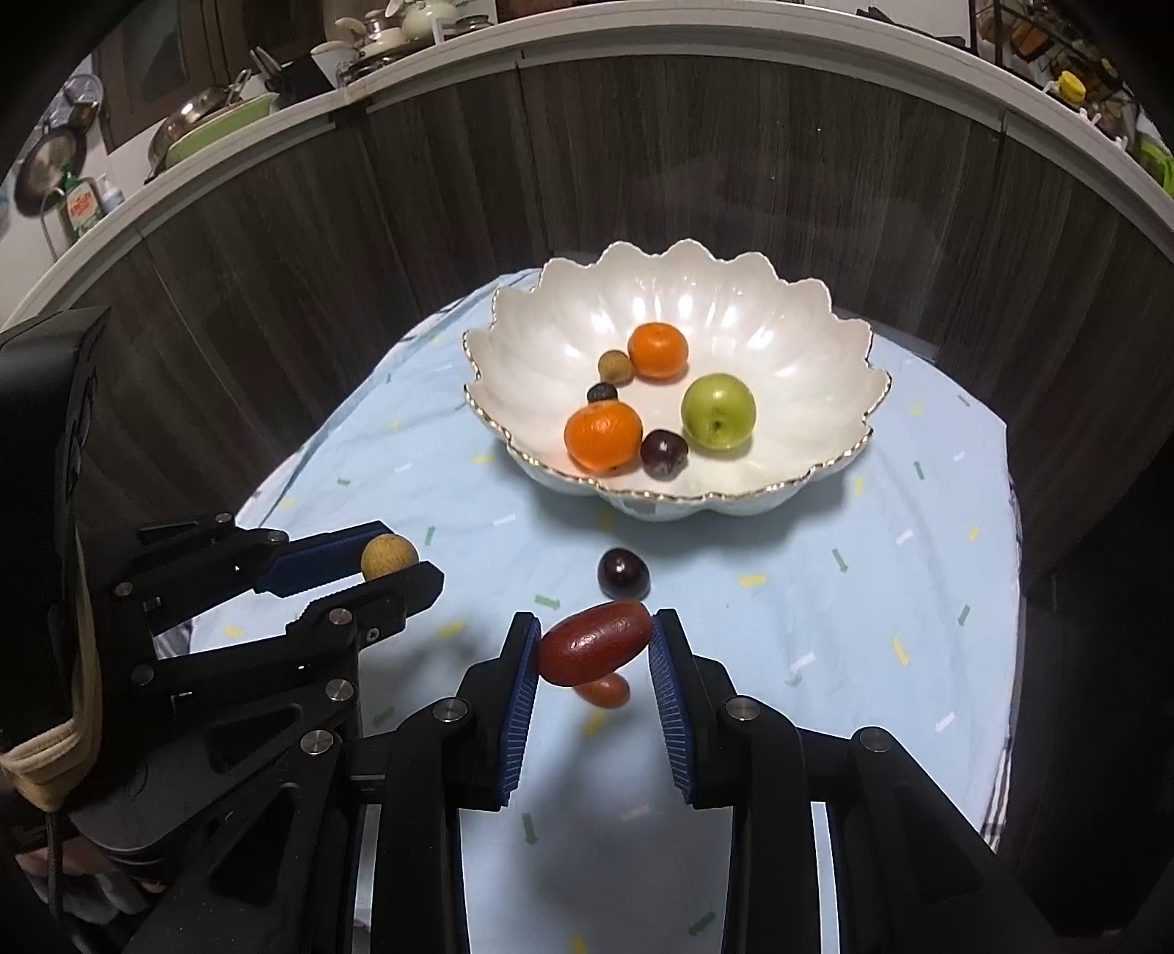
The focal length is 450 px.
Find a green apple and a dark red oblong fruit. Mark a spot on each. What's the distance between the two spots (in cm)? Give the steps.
Green apple: pixel (719, 412), depth: about 26.0 cm
Dark red oblong fruit: pixel (605, 637), depth: about 11.2 cm
Offset in the image plane: about 11.5 cm
Depth offset = 26.0 - 11.2 = 14.8 cm
Total distance = sqrt(offset in the image plane^2 + depth offset^2) = sqrt(11.5^2 + 14.8^2) = 18.7 cm
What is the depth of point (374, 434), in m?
0.333
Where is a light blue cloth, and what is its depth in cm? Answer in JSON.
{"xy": [870, 601], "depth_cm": 21.9}
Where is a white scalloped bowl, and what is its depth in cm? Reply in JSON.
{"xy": [756, 326], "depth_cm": 33.7}
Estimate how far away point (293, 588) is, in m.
0.131
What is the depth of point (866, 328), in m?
0.261
